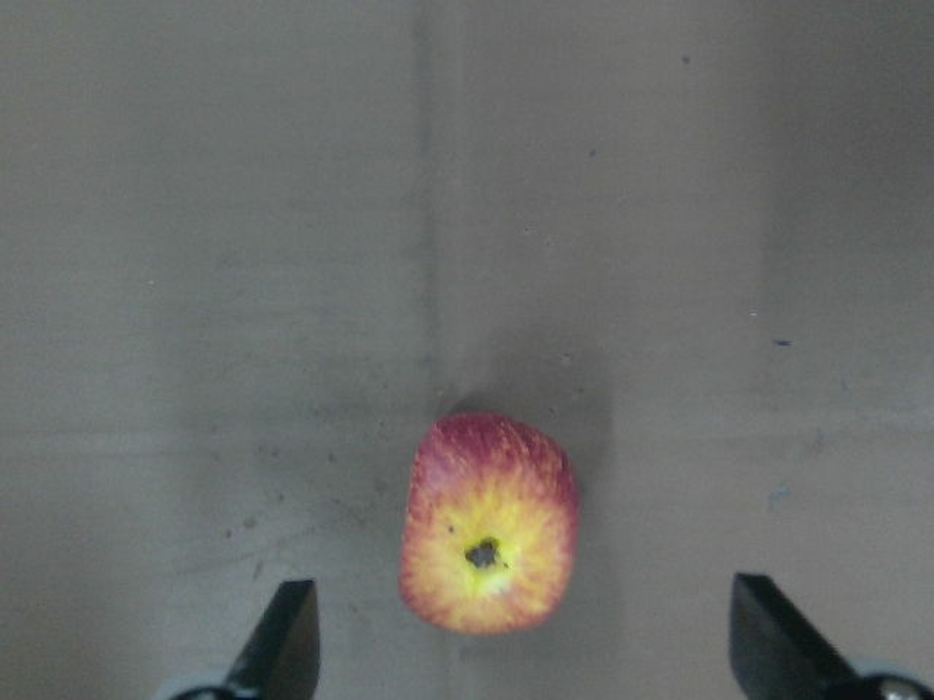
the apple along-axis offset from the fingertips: 4 centimetres.
